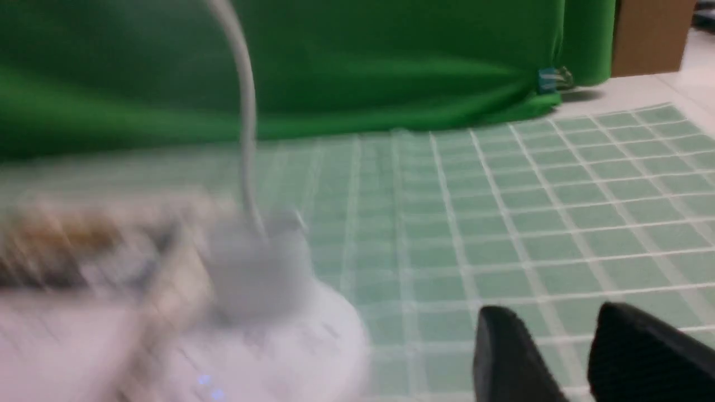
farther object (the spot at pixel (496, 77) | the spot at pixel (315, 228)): the spot at pixel (496, 77)
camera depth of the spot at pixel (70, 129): 65.5 cm
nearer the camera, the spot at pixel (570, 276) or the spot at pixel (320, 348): the spot at pixel (320, 348)
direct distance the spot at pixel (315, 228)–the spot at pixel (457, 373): 21.2 cm
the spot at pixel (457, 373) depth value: 32.6 cm
